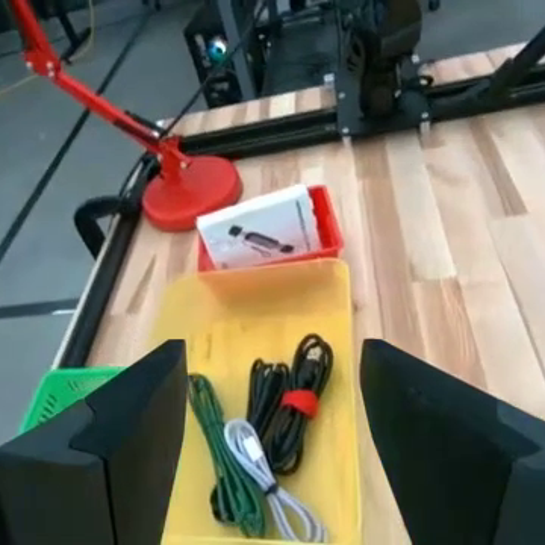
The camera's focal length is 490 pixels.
fingertip distance (the white carded package @ (258, 235)): 41.3 centimetres
